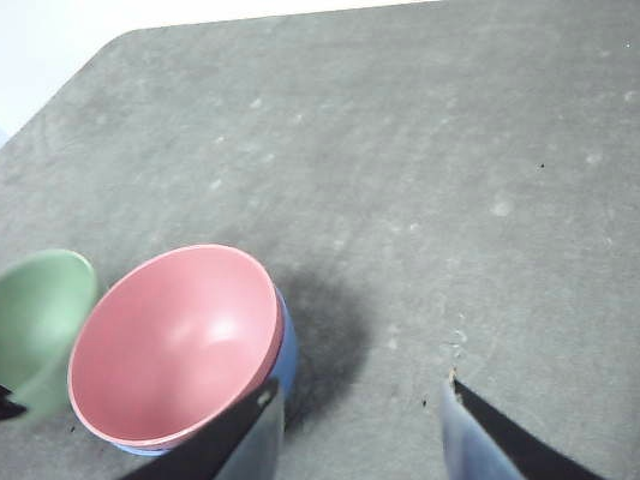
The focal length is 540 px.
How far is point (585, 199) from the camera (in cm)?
43.6
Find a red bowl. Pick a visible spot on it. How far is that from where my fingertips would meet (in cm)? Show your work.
Where the fingertips would meet: pixel (362, 390), depth ≈ 13.4 cm
Red bowl: pixel (180, 339), depth ≈ 43.6 cm
Forward = object depth − fingertip depth = 43.6 − 13.4 = 30.2 cm
Right of the fingertips ≈ -14.6 cm
Down from the fingertips ≈ 1.6 cm
Straight-line distance = √(forward² + right² + down²) = √(30.2² + (-14.6)² + 1.6²) = 33.6 cm
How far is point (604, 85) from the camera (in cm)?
50.5
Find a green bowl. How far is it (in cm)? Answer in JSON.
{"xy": [31, 311], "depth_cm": 49.0}
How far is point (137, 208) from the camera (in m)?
0.618
